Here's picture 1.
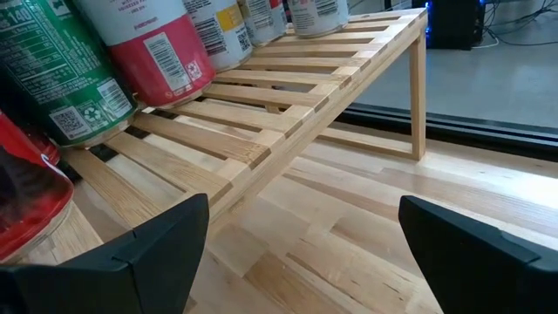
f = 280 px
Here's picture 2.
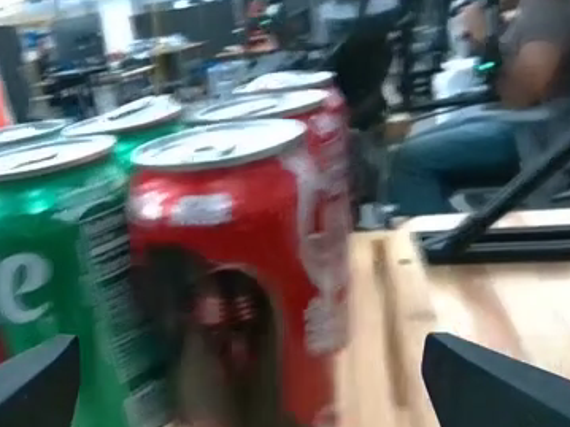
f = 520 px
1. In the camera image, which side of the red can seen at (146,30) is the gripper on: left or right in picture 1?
right
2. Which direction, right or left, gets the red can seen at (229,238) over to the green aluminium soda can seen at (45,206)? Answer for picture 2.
left
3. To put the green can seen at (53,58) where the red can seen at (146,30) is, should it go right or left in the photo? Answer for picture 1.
right
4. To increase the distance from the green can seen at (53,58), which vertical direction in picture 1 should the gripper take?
down
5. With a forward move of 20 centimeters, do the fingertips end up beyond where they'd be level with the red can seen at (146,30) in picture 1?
yep
